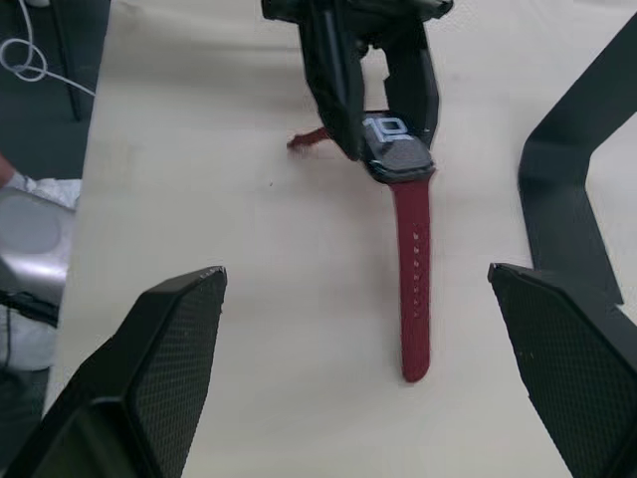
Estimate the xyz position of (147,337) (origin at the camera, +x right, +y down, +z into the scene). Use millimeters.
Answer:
(-27, 16, 64)

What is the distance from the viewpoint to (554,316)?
0.243 ft

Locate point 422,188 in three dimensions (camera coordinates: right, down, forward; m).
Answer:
(0.046, -0.021, 0.172)

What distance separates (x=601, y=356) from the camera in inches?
2.45

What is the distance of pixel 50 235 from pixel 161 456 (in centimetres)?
36.1

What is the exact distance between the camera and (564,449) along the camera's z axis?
73 millimetres

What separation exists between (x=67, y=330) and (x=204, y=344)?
0.140 meters

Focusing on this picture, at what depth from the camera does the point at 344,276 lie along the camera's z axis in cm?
21.6

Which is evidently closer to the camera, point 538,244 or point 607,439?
point 607,439

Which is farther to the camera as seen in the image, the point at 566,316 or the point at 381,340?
the point at 381,340

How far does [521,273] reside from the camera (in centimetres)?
8.7

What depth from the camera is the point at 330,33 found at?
0.518 feet

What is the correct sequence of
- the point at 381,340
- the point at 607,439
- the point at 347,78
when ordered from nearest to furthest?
1. the point at 607,439
2. the point at 347,78
3. the point at 381,340

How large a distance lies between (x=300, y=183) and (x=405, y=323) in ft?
0.354

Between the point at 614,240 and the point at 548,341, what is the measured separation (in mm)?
244

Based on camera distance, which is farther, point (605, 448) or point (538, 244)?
point (538, 244)

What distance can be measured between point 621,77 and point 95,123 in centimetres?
31.6

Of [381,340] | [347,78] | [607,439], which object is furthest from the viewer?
[381,340]

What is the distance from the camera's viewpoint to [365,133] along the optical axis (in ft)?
0.555

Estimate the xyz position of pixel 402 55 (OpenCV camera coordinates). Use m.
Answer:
(0.041, -0.088, 0.191)

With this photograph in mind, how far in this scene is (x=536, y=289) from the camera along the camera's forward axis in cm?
8.0

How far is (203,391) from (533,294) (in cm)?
7.2

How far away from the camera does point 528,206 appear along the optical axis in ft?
0.864
